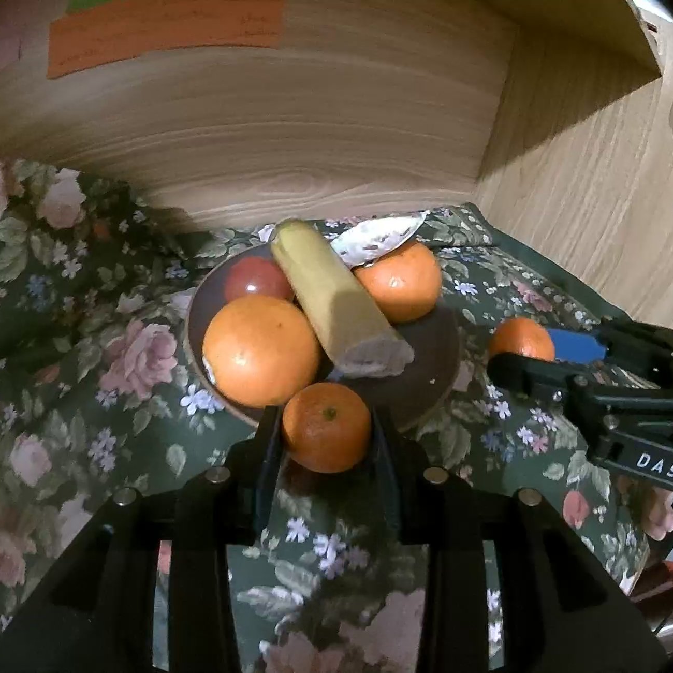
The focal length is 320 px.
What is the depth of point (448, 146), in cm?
34.4
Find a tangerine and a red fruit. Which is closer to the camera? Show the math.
Tangerine: pixel (326, 426), depth ≈ 10.1 cm
Red fruit: pixel (258, 277), depth ≈ 19.0 cm
Compare the depths: 10.1 < 19.0
Closer: tangerine
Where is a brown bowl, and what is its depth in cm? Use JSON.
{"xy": [431, 370], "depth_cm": 20.3}
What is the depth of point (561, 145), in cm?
25.6
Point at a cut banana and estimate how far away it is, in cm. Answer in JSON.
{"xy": [327, 294], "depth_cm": 16.2}
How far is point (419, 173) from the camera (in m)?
0.362
